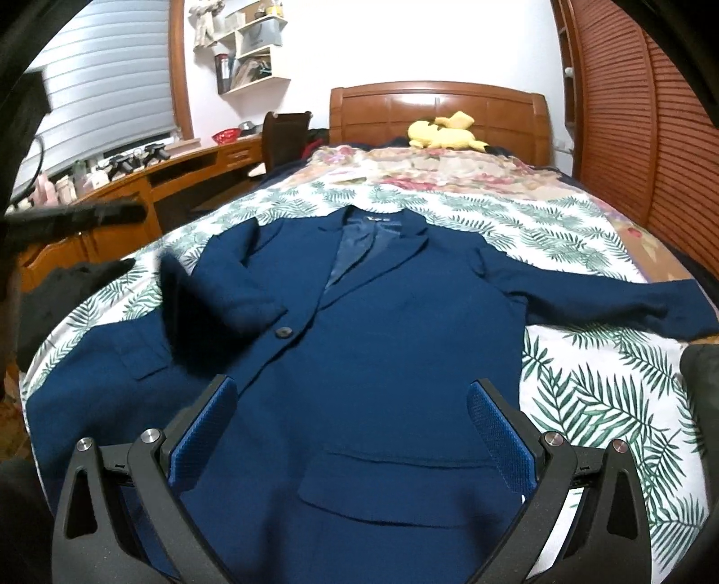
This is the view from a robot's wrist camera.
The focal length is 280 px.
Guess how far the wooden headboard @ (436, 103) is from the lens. 1.4 m
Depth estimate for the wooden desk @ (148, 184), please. 1.0 m
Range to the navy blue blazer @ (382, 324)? 0.3 m
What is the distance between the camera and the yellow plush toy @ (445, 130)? 1.3 m
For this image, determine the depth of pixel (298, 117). 1.3 m
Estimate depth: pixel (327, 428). 0.2 m
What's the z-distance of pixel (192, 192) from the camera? 1.3 m
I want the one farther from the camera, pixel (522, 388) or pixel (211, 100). pixel (211, 100)
